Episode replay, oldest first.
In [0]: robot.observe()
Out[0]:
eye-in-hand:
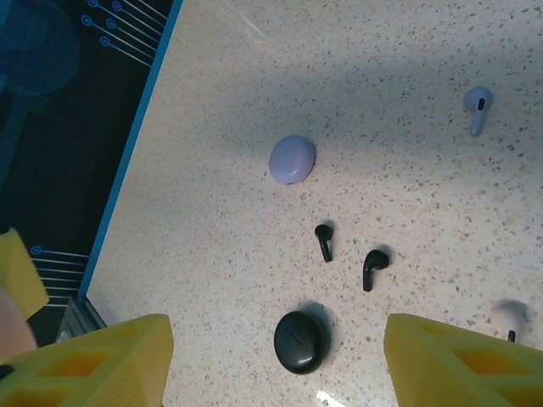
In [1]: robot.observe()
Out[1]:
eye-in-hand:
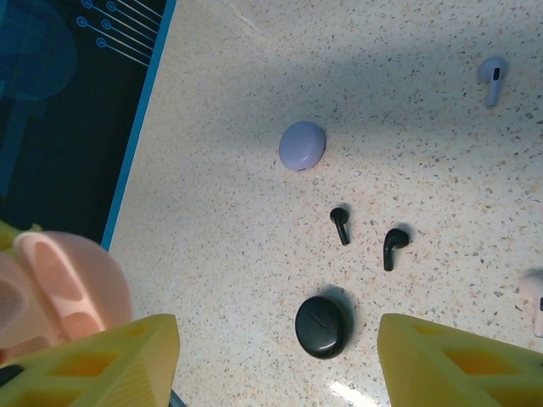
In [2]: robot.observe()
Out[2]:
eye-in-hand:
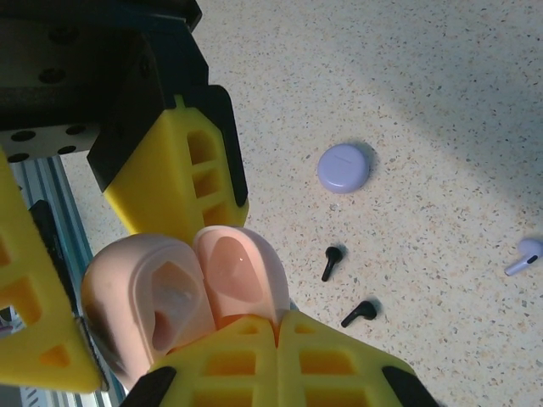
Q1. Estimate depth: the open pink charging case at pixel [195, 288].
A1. Approximately 8.4 cm.

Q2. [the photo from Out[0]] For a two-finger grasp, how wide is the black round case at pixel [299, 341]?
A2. roughly 4.6 cm

